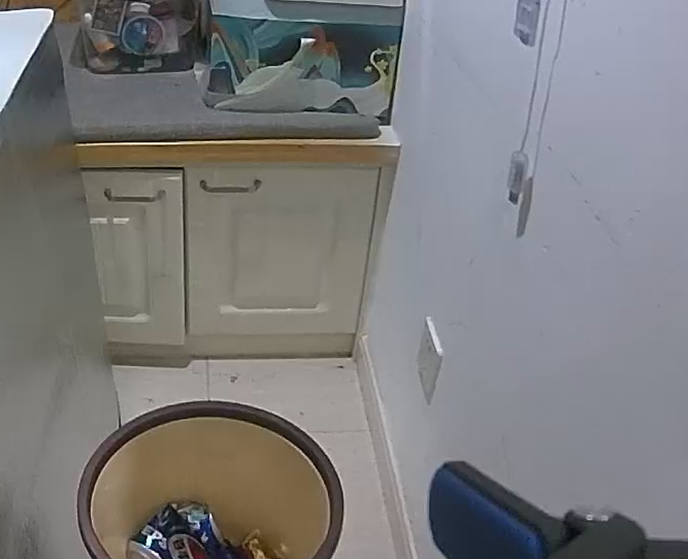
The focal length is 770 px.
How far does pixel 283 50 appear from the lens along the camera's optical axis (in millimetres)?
1238

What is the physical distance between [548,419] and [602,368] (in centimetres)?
12.2

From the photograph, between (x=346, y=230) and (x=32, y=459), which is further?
(x=346, y=230)

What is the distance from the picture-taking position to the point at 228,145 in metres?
1.268

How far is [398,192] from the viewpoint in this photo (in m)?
1.320

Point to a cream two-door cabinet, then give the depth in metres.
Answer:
(237, 249), 1.410 metres

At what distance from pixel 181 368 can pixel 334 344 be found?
32.2 centimetres

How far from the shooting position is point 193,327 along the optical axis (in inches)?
59.20

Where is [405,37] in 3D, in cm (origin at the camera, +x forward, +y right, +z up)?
(124.9, 11.4, 40.3)

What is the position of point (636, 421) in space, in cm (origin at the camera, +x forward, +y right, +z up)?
(59.2, 24.4, -11.3)

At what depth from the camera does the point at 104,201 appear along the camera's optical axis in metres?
1.280

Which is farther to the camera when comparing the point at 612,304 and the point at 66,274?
the point at 66,274

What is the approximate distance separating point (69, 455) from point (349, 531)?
20.85 inches

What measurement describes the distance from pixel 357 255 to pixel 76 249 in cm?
55.9

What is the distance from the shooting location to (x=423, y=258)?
1.183 meters

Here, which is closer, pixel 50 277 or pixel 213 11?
pixel 50 277

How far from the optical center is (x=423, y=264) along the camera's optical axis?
118.3cm

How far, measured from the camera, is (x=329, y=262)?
1467 millimetres
